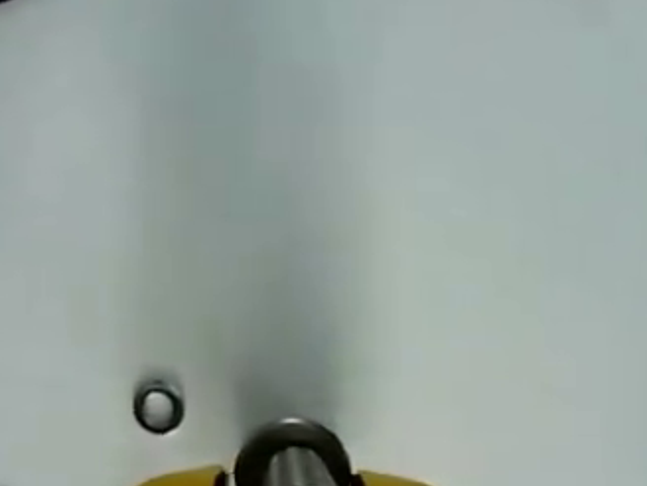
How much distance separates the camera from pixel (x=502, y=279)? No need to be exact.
The depth of pixel (x=502, y=279) is 16 cm.
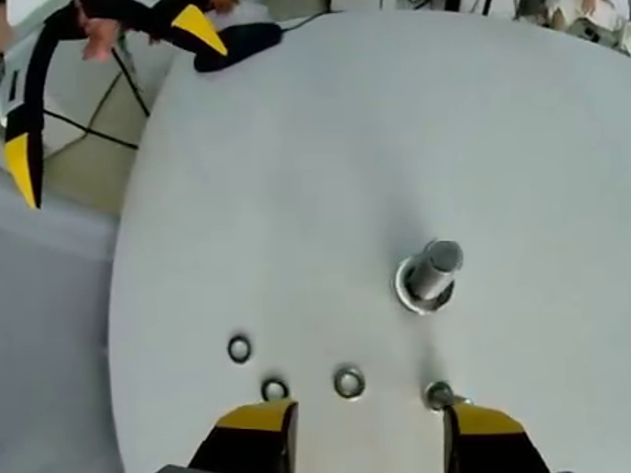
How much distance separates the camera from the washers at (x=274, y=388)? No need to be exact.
The depth of the washers at (x=274, y=388) is 18 cm.
